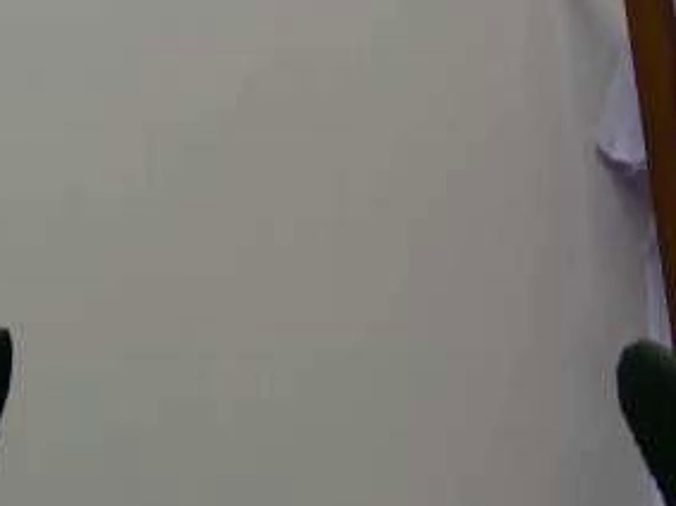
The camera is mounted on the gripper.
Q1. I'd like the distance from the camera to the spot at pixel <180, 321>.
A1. 63.2 cm

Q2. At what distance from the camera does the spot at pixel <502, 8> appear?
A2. 89.9 cm

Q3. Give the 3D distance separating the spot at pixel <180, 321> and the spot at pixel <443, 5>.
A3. 40.2 cm

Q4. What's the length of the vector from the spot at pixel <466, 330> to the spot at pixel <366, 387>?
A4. 12.8 cm

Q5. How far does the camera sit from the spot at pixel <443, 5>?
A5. 85.5 cm

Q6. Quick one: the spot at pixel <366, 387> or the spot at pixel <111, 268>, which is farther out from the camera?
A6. the spot at pixel <366, 387>

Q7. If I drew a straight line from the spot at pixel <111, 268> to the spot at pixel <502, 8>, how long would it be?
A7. 50.5 cm

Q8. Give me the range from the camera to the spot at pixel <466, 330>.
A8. 78.3 cm

